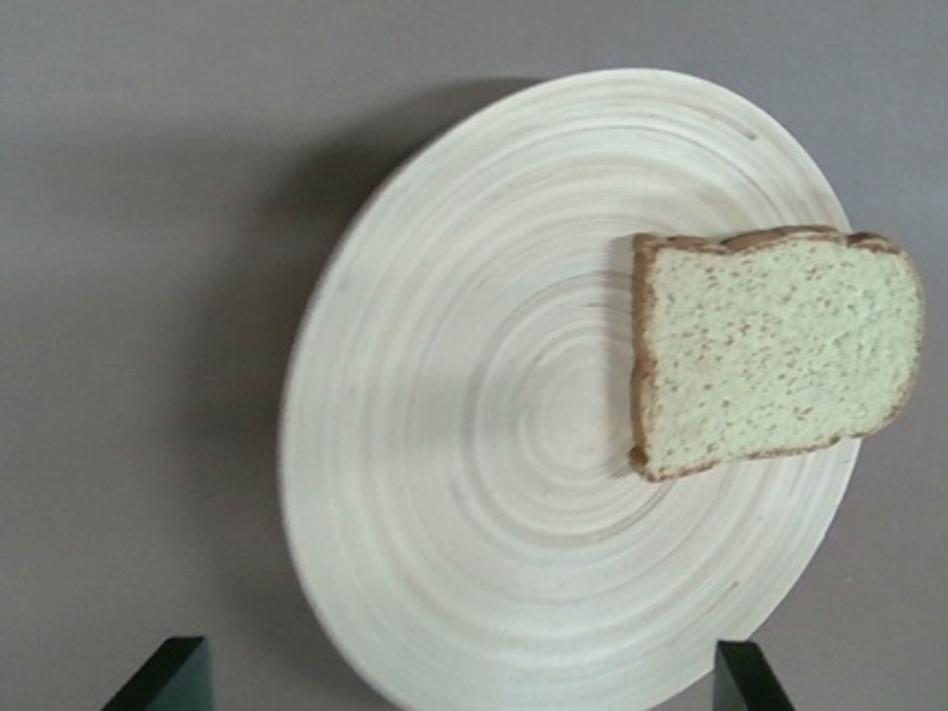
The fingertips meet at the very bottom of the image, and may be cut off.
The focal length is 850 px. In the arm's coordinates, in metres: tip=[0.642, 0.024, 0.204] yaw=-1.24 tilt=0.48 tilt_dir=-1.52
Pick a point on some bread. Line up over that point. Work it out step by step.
Bread: pixel (780, 336)
Where the gripper would land: (285, 458)
Offset right in the image ≈ 0.232 m
Offset up in the image ≈ 0.022 m
Image right, in the arm's axes = (cos(yaw), sin(yaw)) = (cos(-1.24), sin(-1.24)) = (0.325, -0.946)
Image up, in the arm's axes = (-sin(yaw), cos(yaw)) = (0.946, 0.325)
Move = offset right × image right + offset up × image up = 0.232 × (0.325, -0.946) + 0.022 × (0.946, 0.325) = (0.096, -0.212) m
Target = tip + move = (0.642, 0.024) + (0.096, -0.212) = (0.738, -0.188) m
Length of the move = √(0.096² + (-0.212)²) = 0.233 m
Lined up before the move (within 0.02 m)? 0.233 ≥ 0.02, so no
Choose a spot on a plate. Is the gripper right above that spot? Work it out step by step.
Plate: pixel (521, 591)
Where the gripper would land: (285, 458)
Offset right in the image ≈ 0.109 m
Offset up in the image ≈ -0.093 m
Image right, in the arm's axes = (cos(yaw), sin(yaw)) = (cos(-1.24), sin(-1.24)) = (0.325, -0.946)
Image up, in the arm's axes = (-sin(yaw), cos(yaw)) = (0.946, 0.325)
Move = offset right × image right + offset up × image up = 0.109 × (0.325, -0.946) + (-0.093) × (0.946, 0.325) = (-0.053, -0.133) m
Target = tip + move = (0.642, 0.024) + (-0.053, -0.133) = (0.589, -0.109) m
Length of the move = √((-0.053)² + (-0.133)²) = 0.143 m
Lined up (within 0.02 m)? 0.143 ≥ 0.02, so no
